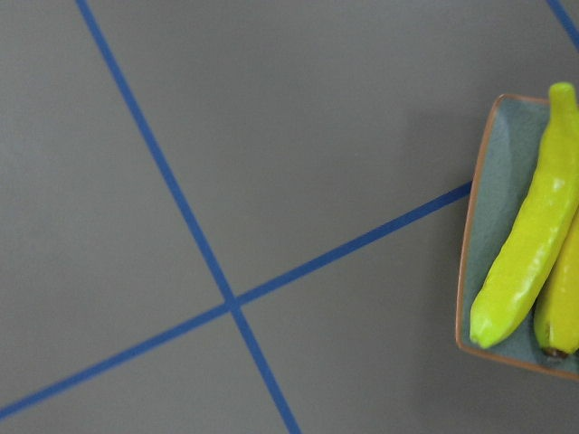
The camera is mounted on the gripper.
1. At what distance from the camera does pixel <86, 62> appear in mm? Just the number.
402
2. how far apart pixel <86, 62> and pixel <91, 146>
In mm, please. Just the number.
81
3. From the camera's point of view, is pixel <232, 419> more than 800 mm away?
no
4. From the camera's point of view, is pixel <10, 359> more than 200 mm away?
yes
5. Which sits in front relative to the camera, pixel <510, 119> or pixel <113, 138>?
pixel <510, 119>
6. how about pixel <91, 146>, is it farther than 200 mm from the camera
yes
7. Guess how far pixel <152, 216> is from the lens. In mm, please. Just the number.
395
